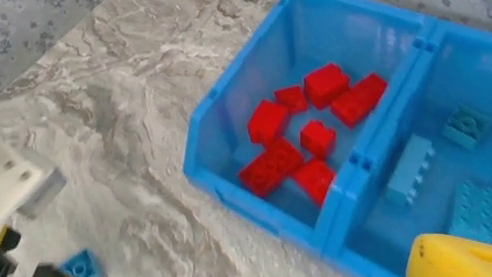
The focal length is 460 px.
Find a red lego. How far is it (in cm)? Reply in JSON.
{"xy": [325, 84], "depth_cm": 50.6}
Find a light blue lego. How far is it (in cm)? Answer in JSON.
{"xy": [407, 175], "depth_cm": 42.4}
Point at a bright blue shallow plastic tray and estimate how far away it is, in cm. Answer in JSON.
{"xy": [441, 66], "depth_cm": 44.7}
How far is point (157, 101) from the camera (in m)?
0.59
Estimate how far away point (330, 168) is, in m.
0.48
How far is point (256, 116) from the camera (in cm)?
50.1
